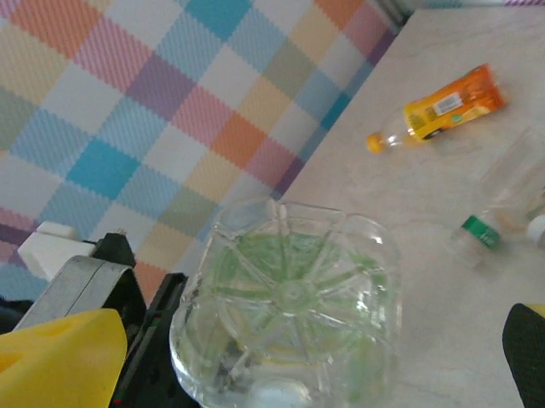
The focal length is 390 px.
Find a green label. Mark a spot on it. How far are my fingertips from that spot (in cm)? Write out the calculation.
Where the fingertips would meet: at (314, 326), depth ≈ 9.3 cm
Green label: at (476, 226), depth ≈ 40.8 cm
Ahead = object depth - fingertip depth = 40.8 - 9.3 = 31.5 cm
Right of the fingertips ≈ 17.8 cm
Down from the fingertips ≈ 1.3 cm
Straight-line distance = √(ahead² + right² + down²) = √(31.5² + 17.8² + 1.3²) = 36.2 cm
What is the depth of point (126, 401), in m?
0.163
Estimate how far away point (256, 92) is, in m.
0.741
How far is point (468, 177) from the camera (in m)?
0.501
